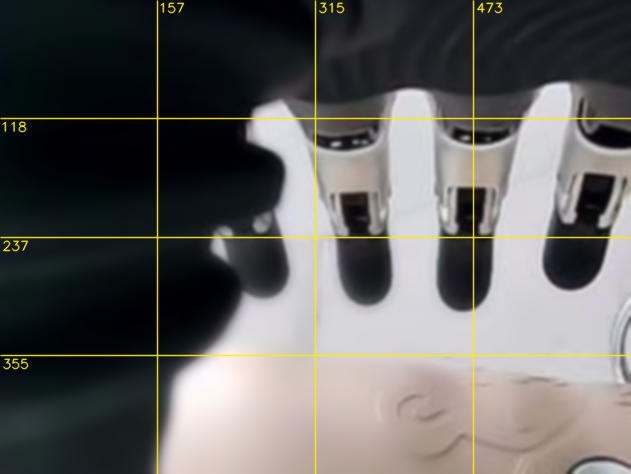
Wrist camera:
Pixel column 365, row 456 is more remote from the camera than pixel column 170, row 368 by seven centimetres.
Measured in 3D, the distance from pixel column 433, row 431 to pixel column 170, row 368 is nine centimetres.
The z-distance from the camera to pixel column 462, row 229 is seventeen centimetres.
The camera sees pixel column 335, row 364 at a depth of fifteen centimetres.
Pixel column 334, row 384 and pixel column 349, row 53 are eight centimetres apart.
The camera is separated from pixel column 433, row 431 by fourteen centimetres.
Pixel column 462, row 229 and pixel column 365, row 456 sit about six centimetres from each other.
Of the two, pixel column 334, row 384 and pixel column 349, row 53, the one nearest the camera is pixel column 349, row 53.
